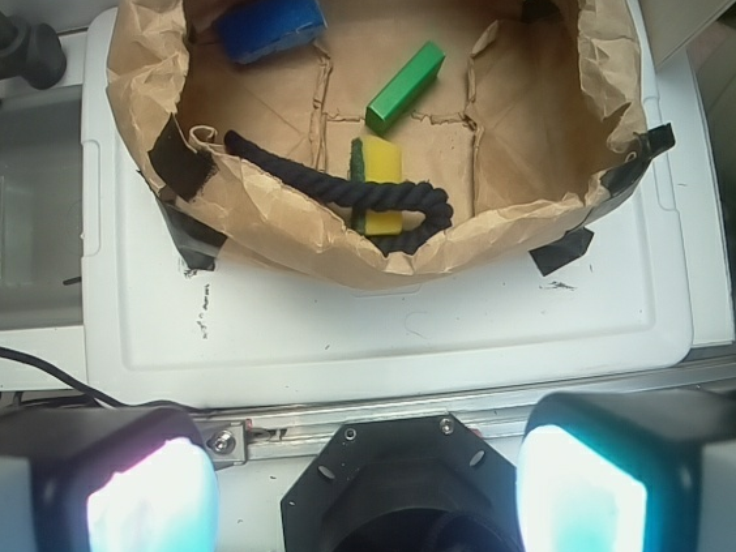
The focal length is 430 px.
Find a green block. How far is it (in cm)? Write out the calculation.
Location: (407, 86)
Edges: (369, 126), (440, 50)
Size in the image = sqrt((440 - 369)**2 + (126 - 50)**2) = 104 px
Real size ~ 6.5 cm
Distance = focal length * real size / size in the image = 430 * 6.5 / 104 = 26.9 cm
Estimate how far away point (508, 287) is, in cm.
28.5
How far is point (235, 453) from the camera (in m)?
0.270
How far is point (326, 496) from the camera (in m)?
0.250
